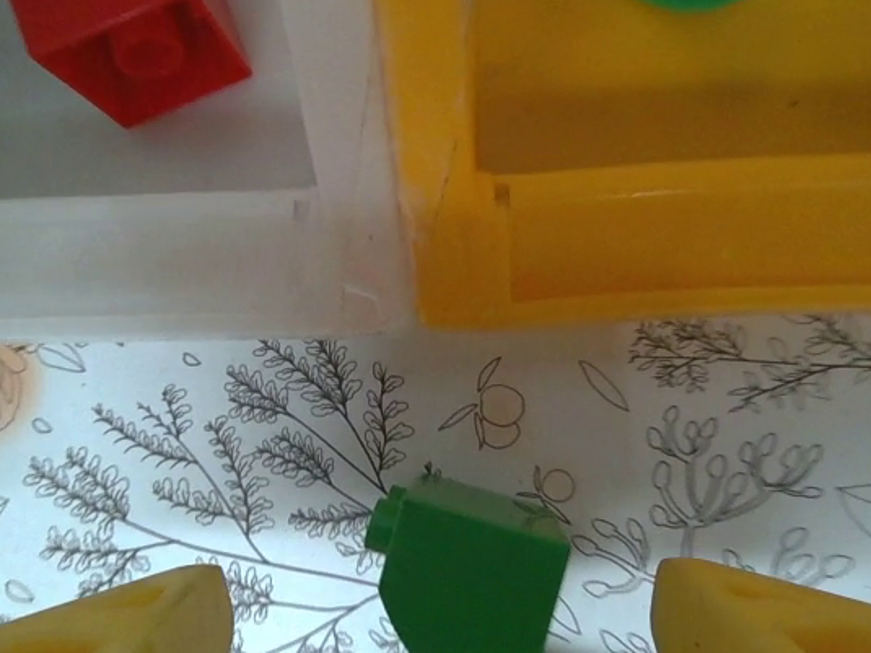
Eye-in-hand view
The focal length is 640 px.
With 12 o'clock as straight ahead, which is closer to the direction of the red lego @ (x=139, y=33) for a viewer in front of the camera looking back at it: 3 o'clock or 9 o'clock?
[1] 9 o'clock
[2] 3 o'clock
[2] 3 o'clock
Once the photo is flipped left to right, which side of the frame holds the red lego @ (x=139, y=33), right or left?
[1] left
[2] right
[2] right
